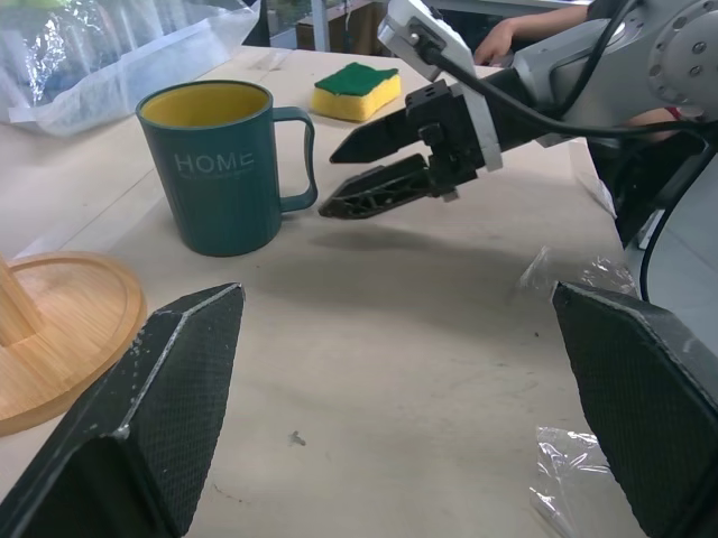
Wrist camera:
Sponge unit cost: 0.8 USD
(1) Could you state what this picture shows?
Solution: The picture shows a robotic gripper near a mug on a table, viewed from between the fingers of another gripper.
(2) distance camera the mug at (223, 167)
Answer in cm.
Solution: The mug at (223, 167) appears at a camera distance of 25.6 centimeters.
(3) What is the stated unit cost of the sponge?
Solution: The stated unit cost of the sponge is 0.8 USD.
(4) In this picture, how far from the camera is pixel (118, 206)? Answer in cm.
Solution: The image puts pixel (118, 206) at a depth of 33.8 centimeters.
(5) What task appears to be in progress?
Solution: A robotic arm appears to be reaching towards or moving away from the handle of a mug.
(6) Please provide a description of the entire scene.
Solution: A dark green mug with a yellow interior stands on a light-coloured table, with a yellow and green sponge behind it and a round wooden base to the left. A robotic arm with a black gripper reaches in from the upper right, while the dark fingers of another gripper frame the foreground. Clear plastic packaging lies on the table, and part of a person is visible in the background.
